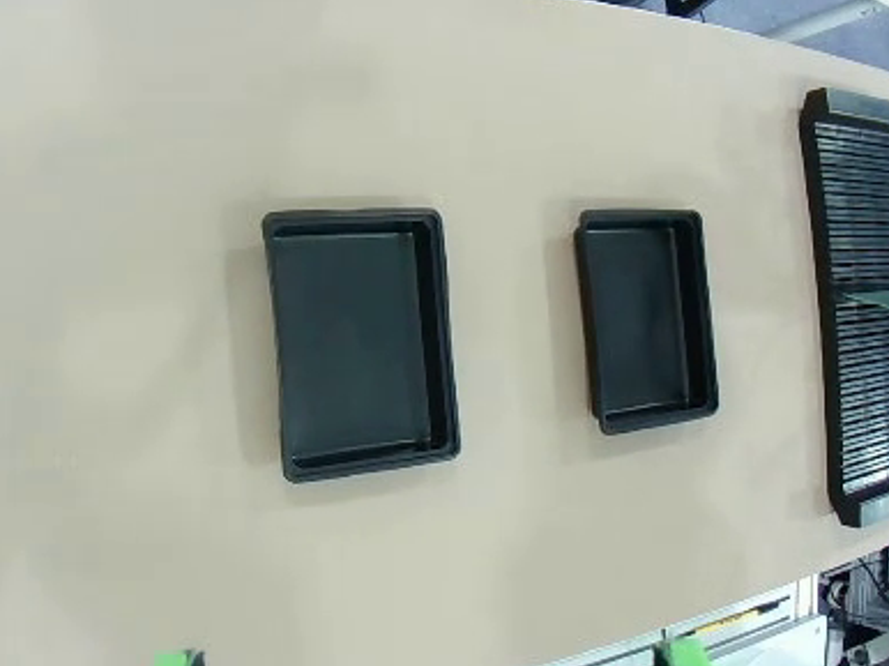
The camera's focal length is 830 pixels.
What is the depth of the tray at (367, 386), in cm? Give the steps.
Real span ≈ 18.8 cm
Edge pixels: (351, 213), (372, 471)
Span in the image = √((372 − 351)² + (471 − 213)²) = 259 px
Distance from the camera = focal length × real span ÷ span in the image = 830 × 18.8 ÷ 259 = 60.2 cm
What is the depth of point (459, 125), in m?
0.649
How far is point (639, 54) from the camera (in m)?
0.721
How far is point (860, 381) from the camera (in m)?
0.844
